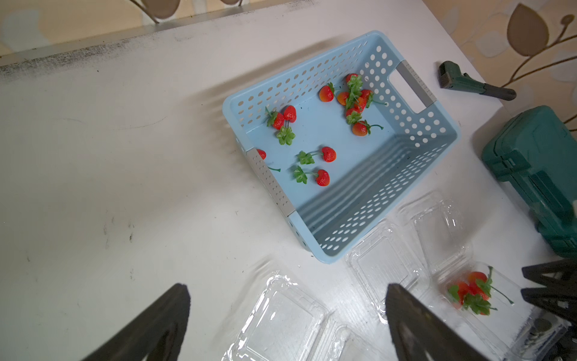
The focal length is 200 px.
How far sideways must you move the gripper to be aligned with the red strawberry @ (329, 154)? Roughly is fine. right by 7 cm
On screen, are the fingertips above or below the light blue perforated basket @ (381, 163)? below
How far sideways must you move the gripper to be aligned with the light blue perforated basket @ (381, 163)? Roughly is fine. right by 17 cm
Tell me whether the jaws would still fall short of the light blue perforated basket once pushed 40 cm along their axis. no
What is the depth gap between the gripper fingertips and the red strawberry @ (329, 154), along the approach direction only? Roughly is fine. approximately 24 cm
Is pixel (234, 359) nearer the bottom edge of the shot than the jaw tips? yes
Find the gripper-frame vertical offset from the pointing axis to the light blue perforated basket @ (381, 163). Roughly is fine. down by 5 cm
